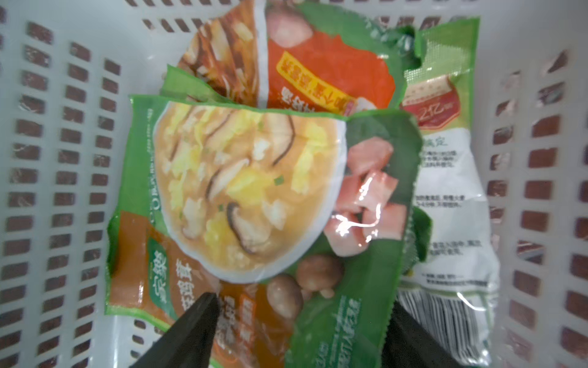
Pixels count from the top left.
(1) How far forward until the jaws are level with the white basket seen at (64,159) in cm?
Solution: 3.9
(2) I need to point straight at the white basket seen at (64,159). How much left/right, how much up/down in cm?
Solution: left: 12.1, then up: 5.0
